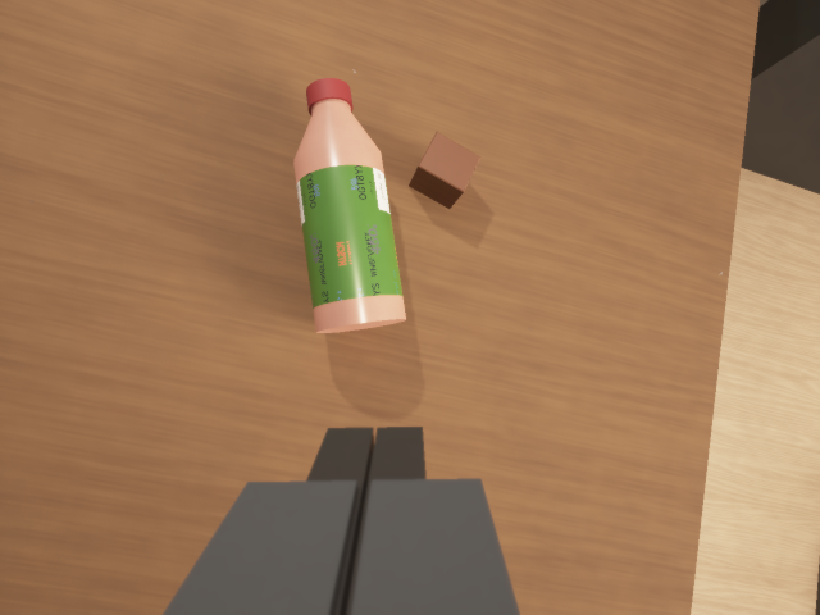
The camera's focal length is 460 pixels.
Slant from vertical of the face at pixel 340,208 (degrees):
79
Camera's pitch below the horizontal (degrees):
77
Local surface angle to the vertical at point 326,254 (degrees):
53
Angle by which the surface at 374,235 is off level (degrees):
28
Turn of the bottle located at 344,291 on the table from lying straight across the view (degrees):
81
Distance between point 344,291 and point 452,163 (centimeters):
12.0
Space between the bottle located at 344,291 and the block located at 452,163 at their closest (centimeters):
2.3
